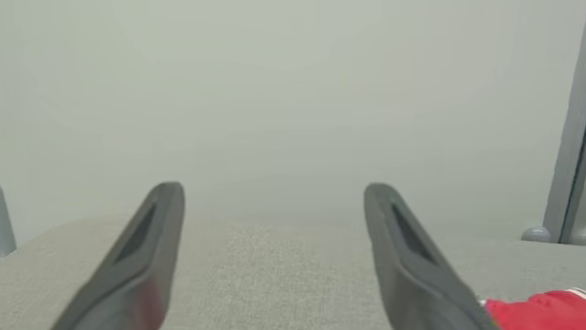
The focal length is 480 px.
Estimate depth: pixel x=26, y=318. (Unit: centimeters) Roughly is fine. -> 34
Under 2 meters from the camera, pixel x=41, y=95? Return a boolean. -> true
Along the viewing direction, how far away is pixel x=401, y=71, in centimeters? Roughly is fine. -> 68
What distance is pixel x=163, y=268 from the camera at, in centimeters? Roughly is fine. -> 8
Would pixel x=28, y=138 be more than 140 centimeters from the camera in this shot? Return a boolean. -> false
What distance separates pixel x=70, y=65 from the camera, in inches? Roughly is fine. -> 30
